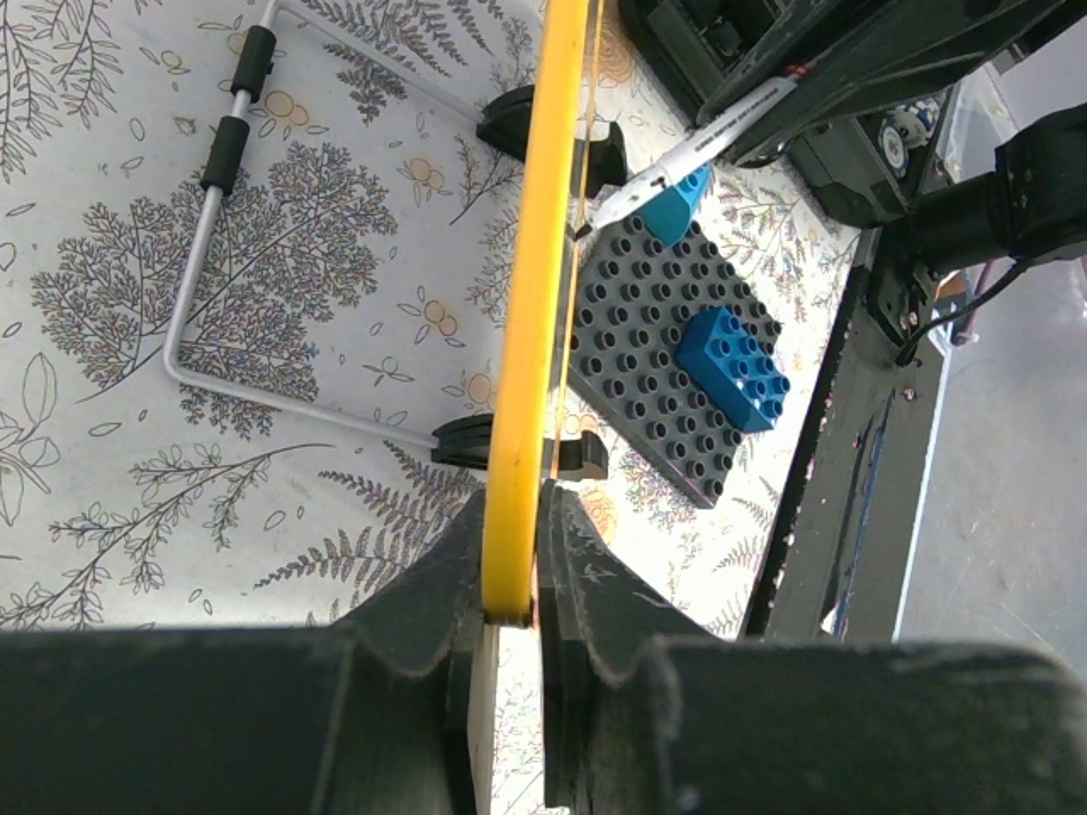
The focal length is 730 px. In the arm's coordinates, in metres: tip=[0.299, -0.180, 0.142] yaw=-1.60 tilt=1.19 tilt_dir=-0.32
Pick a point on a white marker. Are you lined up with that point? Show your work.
White marker: pixel (710, 140)
Where the gripper would land if lowered vertically: (309, 536)
Offset right in the image ≈ 0.078 m
Offset up in the image ≈ 0.120 m
Image right, in the arm's axes = (cos(yaw), sin(yaw)) = (cos(-1.60), sin(-1.60)) = (-0.029, -1.000)
Image up, in the arm's axes = (-sin(yaw), cos(yaw)) = (1.000, -0.029)
Move = offset right × image right + offset up × image up = 0.078 × (-0.029, -1.000) + 0.120 × (1.000, -0.029) = (0.118, -0.081) m
New position = tip + move = (0.299, -0.180) + (0.118, -0.081) = (0.417, -0.261) m
Distance to move = √(0.118² + (-0.081)²) = 0.143 m
Lined up (within 0.02 m)? 0.143 ≥ 0.02, so no
